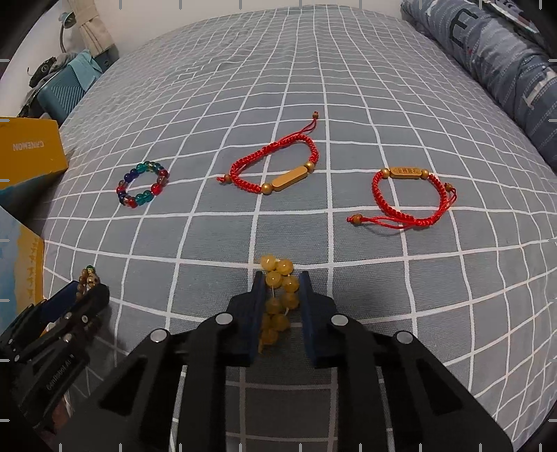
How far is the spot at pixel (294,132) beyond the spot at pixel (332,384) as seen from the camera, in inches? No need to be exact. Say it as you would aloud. four inches
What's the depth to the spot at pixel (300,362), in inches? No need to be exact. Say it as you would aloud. four inches
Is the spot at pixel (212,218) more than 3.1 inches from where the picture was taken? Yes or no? yes
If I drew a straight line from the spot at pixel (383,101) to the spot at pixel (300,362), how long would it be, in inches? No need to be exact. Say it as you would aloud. eleven inches
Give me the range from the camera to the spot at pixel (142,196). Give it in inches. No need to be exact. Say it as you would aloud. six inches
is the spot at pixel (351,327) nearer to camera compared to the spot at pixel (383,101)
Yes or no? yes
